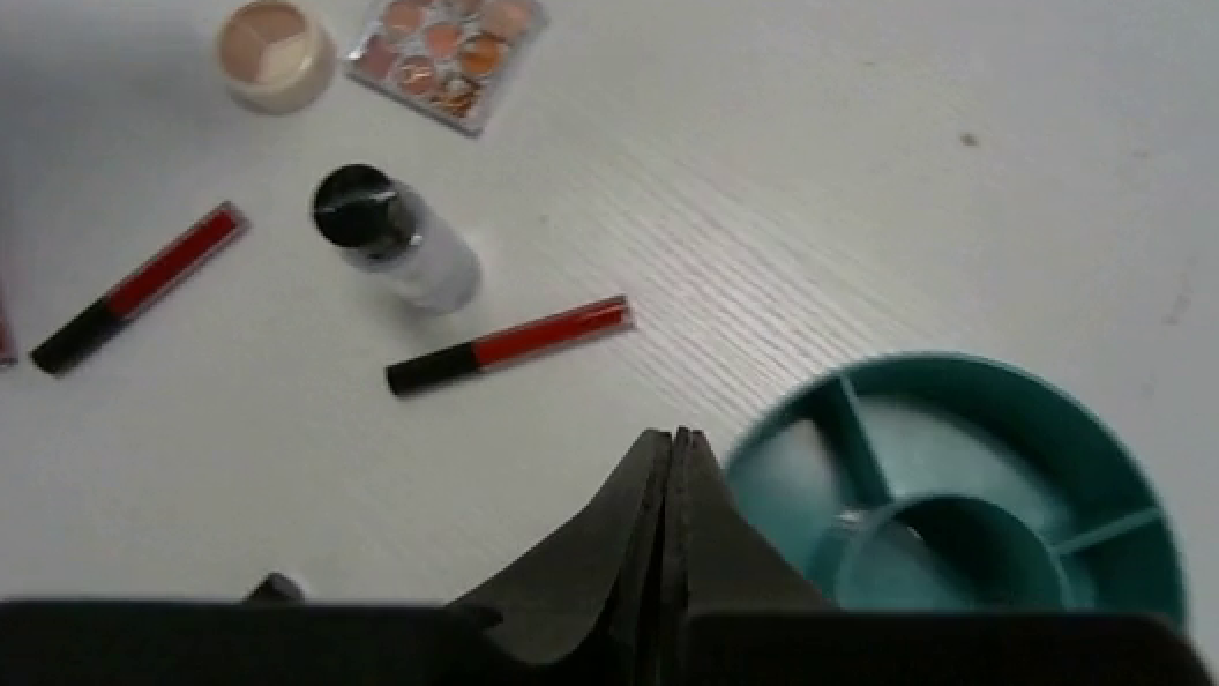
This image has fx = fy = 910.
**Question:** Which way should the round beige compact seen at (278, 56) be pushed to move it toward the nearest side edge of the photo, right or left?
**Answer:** left

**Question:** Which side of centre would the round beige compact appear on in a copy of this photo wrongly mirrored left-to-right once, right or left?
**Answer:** right

